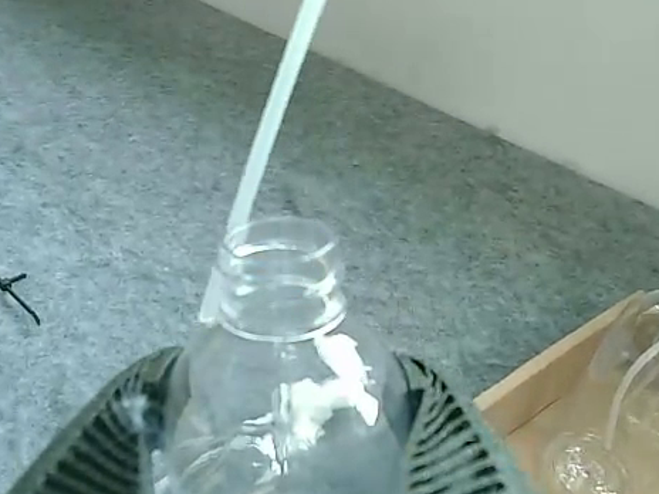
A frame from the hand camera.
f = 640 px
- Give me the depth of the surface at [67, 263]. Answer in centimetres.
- 33.0 centimetres
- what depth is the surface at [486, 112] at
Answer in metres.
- 0.497 metres
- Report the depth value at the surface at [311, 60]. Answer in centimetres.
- 56.4 centimetres
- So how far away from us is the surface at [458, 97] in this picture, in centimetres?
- 50.7 centimetres
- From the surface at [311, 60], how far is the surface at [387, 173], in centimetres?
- 18.2 centimetres
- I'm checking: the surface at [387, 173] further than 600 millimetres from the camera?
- no
